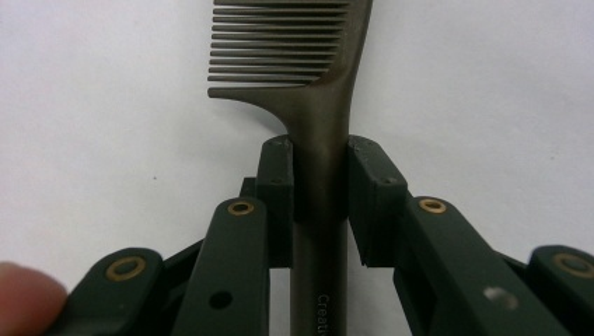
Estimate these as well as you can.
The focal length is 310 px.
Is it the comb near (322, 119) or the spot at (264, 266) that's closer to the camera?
the spot at (264, 266)
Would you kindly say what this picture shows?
It shows a dark comb with its handle between the black jaws of a gripper, over a pale surface.
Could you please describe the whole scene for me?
A dark comb lies upright in the view, with its teeth pointing left and its handle between two black gripper jaws. The background is a plain, whitish surface. What looks like a blurry fingertip is visible at the lower left edge.
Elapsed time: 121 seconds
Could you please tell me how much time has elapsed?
The elapsed time is 121 seconds.
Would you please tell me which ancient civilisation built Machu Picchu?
Machu Picchu was built by the Inca civilisation.
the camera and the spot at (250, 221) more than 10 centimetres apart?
nope
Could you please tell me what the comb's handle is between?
The comb's handle is between the two jaws of the gripper.
